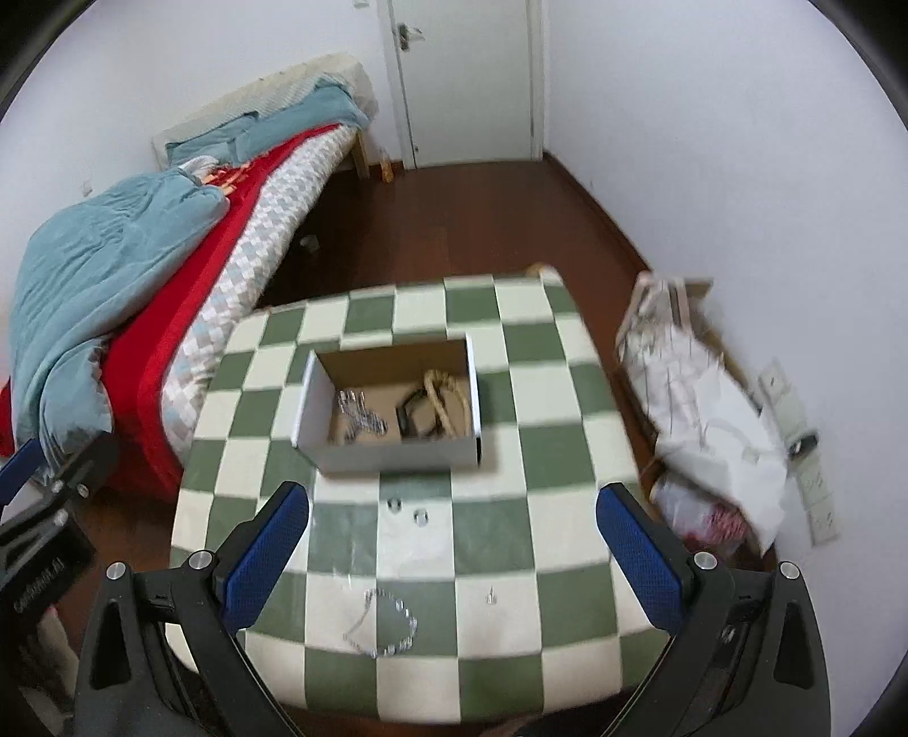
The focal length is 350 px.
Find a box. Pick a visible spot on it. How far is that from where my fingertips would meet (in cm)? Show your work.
Where the fingertips would meet: pixel (454, 482), depth ≈ 12.9 cm
Box: pixel (386, 375), depth ≈ 41.2 cm
Forward = object depth - fingertip depth = 41.2 - 12.9 = 28.3 cm
Right of the fingertips ≈ -7.9 cm
Down from the fingertips ≈ -4.9 cm
Total distance = sqrt(forward^2 + right^2 + down^2) = sqrt(28.3^2 + (-7.9)^2 + (-4.9)^2) = 29.8 cm
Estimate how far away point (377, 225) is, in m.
1.554
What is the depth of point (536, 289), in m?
0.509
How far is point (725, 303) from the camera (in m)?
0.714
